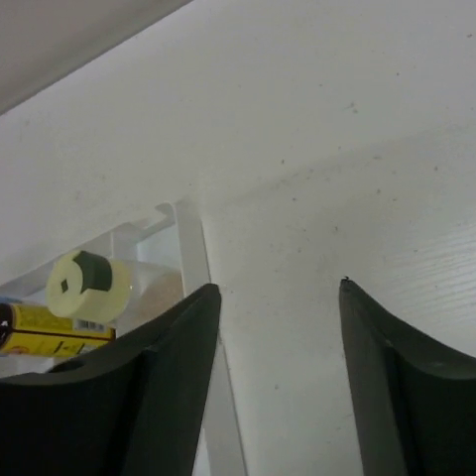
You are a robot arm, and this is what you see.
Q: How far must the fingertips go to be at the cream bottle at (87,285) (cm)? Leave out the unit.
A: 16.6
